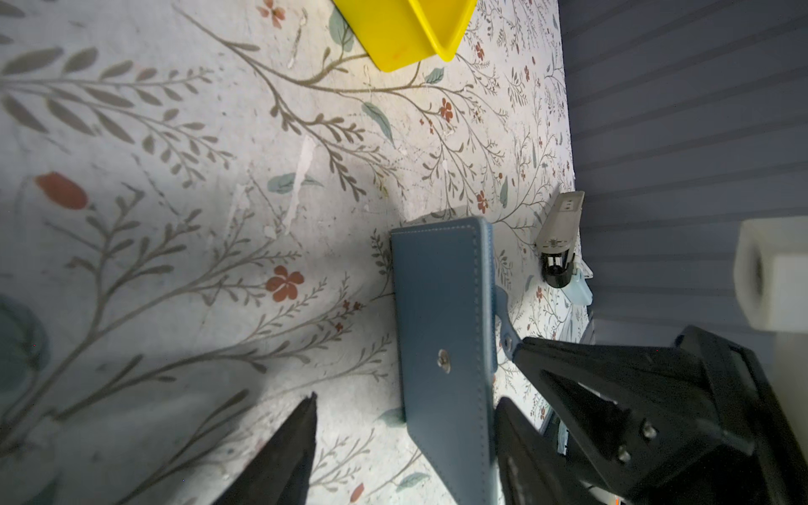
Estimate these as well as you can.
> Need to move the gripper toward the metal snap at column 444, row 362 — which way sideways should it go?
right
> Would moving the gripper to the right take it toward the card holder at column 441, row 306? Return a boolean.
true
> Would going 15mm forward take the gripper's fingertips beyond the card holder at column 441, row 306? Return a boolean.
false
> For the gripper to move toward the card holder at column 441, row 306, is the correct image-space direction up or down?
up
